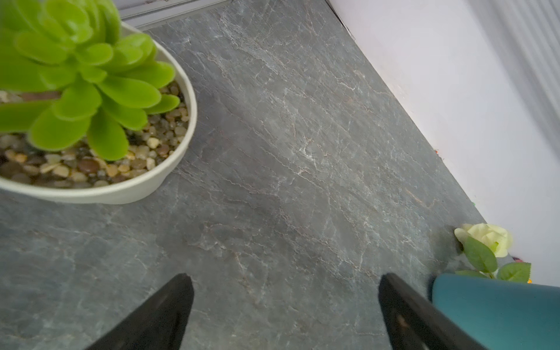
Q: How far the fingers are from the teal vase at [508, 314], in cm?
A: Approximately 33.0 cm.
